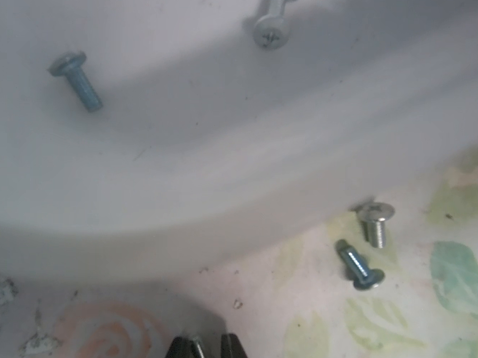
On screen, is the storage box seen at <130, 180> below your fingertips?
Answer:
no
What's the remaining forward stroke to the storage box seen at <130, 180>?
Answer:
0.7 inches
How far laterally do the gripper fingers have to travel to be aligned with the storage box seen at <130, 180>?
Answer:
1.1 inches to the left
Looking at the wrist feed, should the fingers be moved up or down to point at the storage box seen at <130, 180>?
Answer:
up
